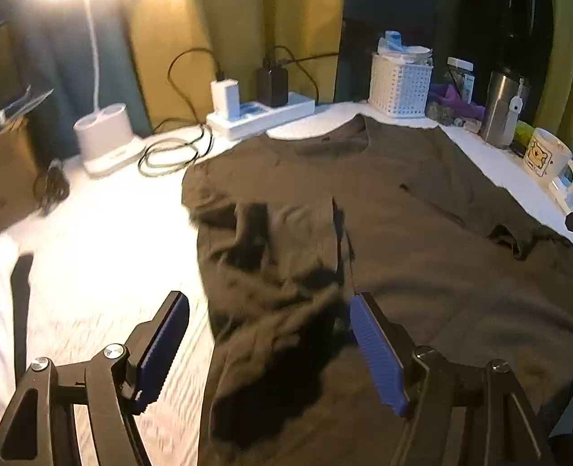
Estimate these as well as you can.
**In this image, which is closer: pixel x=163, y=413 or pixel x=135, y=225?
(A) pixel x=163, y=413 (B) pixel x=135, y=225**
A

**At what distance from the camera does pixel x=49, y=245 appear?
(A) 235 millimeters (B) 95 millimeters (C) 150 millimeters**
A

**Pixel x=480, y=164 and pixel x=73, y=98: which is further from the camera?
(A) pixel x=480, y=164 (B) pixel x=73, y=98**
A

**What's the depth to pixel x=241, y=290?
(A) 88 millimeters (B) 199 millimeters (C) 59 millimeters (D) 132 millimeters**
B

